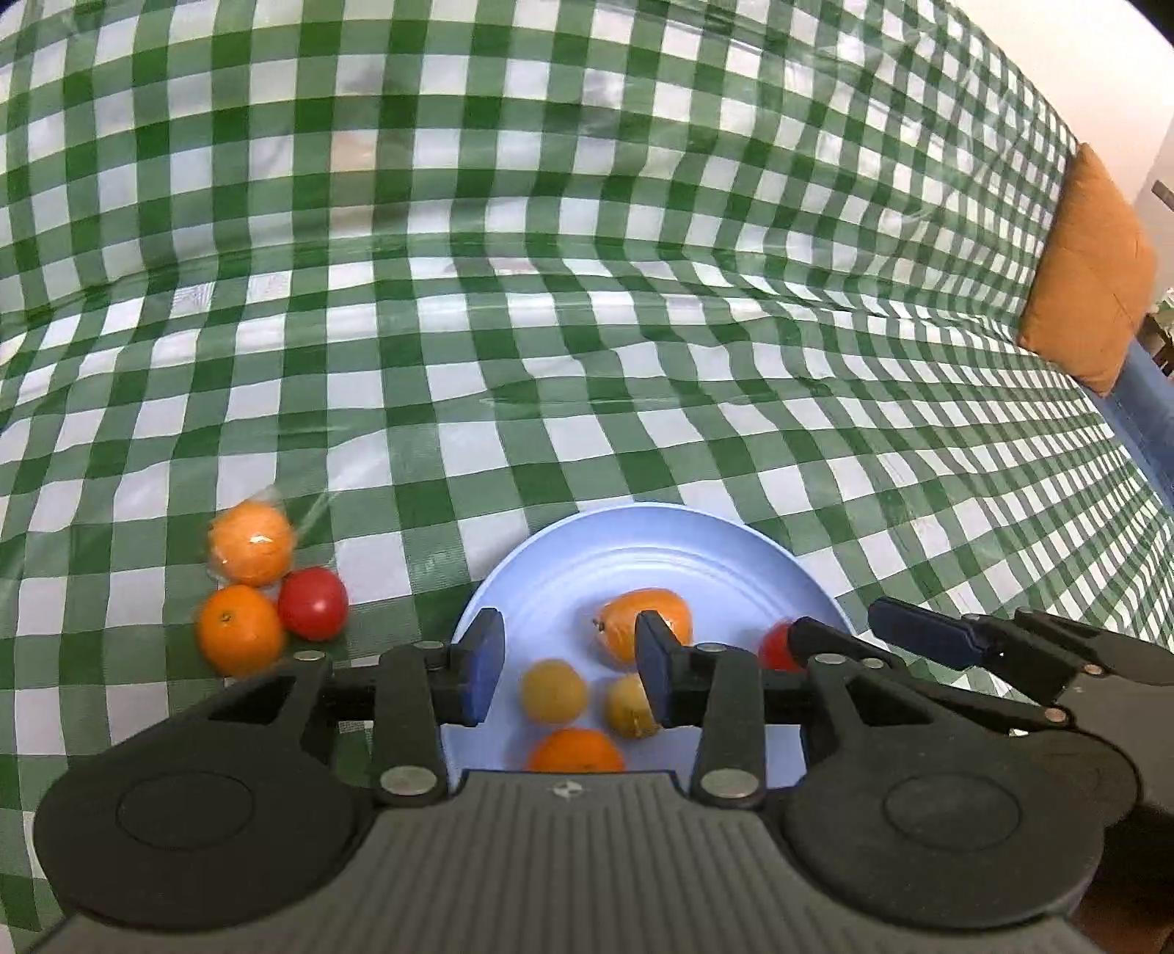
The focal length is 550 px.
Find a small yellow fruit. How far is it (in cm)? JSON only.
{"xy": [555, 690], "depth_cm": 20.2}
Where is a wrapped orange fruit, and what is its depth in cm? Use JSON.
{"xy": [252, 545], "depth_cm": 19.8}
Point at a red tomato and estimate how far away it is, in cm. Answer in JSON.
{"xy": [314, 604], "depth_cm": 20.3}
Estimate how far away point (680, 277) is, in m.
0.437
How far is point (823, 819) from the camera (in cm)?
4.9
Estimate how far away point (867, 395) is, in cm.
42.3
